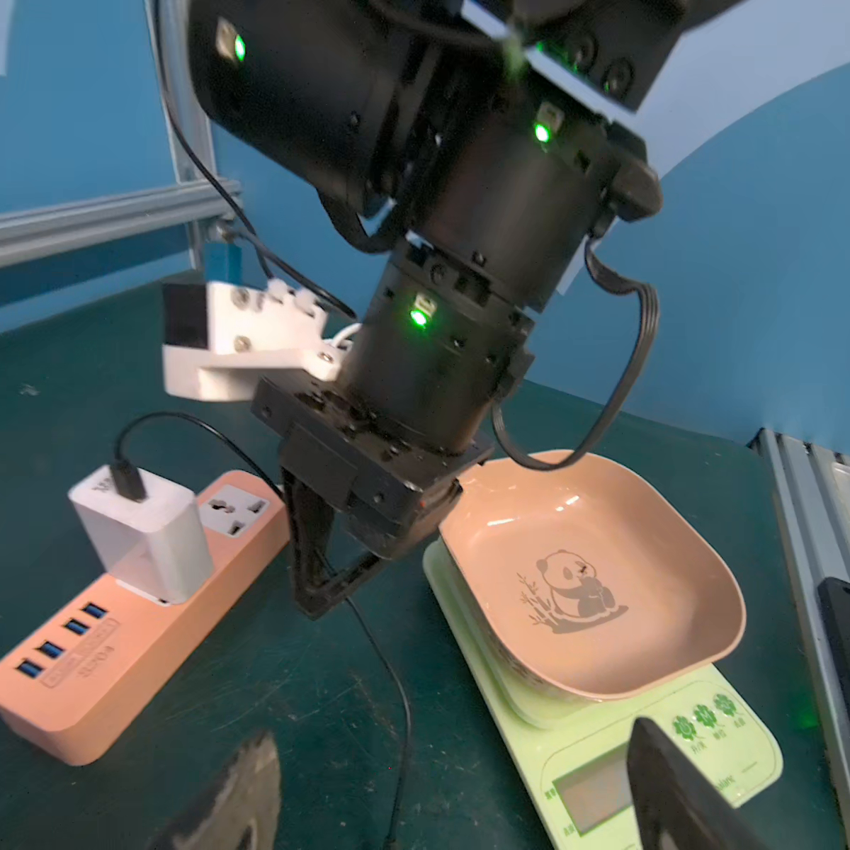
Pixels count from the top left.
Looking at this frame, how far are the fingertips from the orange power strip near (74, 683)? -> around 18.7 cm
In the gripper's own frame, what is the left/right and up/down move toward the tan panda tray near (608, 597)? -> 8.7 cm right and 9.3 cm down
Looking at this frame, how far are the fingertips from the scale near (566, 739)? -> around 15.2 cm
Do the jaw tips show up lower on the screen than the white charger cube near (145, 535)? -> yes
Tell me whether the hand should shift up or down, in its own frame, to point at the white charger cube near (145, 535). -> down
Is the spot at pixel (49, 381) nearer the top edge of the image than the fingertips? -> yes
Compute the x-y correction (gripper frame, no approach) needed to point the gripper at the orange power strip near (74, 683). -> 15.4 cm left and 7.6 cm down
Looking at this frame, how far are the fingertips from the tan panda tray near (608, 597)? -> around 18.9 cm
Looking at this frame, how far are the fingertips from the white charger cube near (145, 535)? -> around 16.7 cm
